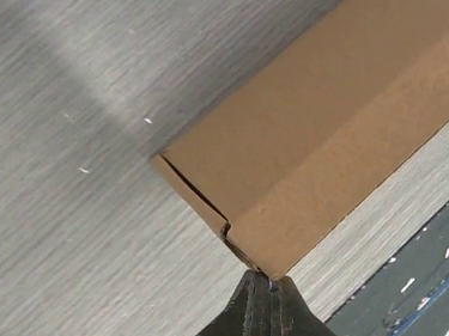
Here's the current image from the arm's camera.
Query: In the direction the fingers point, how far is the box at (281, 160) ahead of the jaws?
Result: About 3.6 cm.
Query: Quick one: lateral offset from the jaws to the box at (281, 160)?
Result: Right by 0.5 cm.
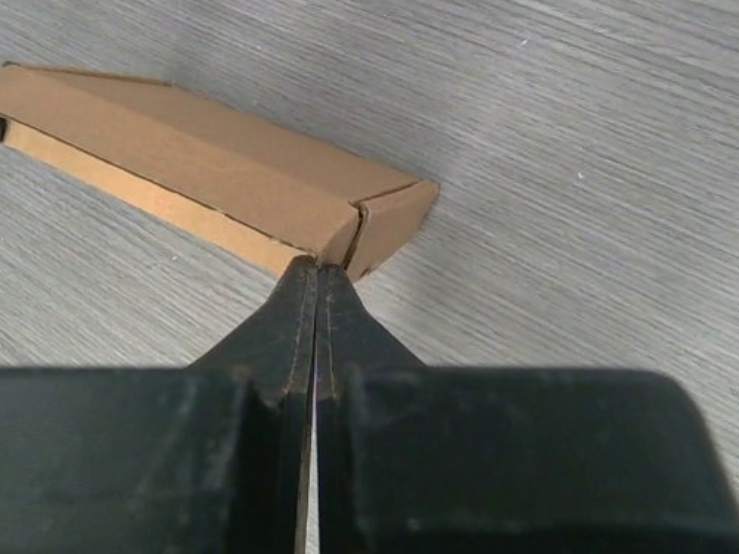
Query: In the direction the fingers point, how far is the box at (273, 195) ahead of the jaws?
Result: About 1.6 cm.
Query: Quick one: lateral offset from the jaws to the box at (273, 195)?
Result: Left by 1.1 cm.
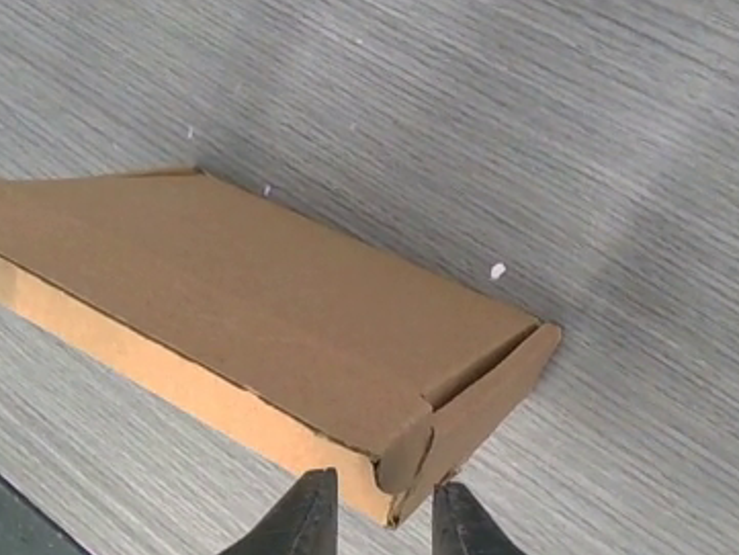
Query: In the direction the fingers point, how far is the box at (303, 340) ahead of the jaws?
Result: About 3.5 cm.
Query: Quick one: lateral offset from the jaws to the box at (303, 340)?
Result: Left by 1.7 cm.
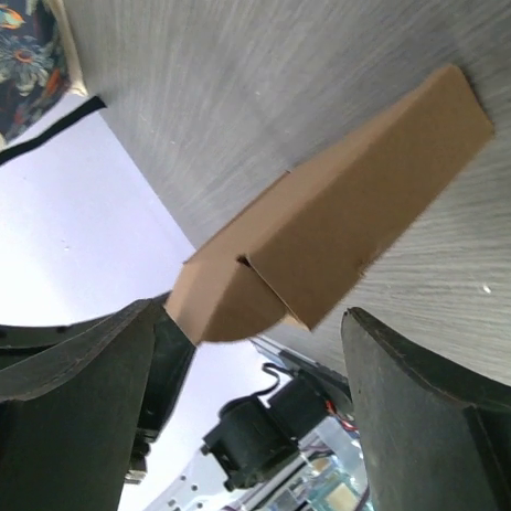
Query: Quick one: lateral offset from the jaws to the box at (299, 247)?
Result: Right by 1.4 cm.
